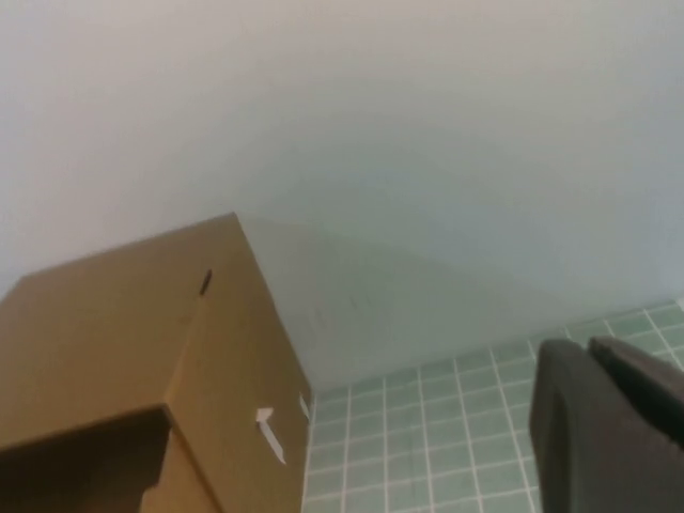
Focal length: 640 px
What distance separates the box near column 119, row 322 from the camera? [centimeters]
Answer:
60.7 cm.
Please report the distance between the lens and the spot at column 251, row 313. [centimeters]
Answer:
72.9 cm.
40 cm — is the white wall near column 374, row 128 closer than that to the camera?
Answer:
No.
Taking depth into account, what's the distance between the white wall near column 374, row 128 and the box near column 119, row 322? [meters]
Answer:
0.332 m.
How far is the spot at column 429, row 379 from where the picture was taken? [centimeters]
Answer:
84.5 cm.
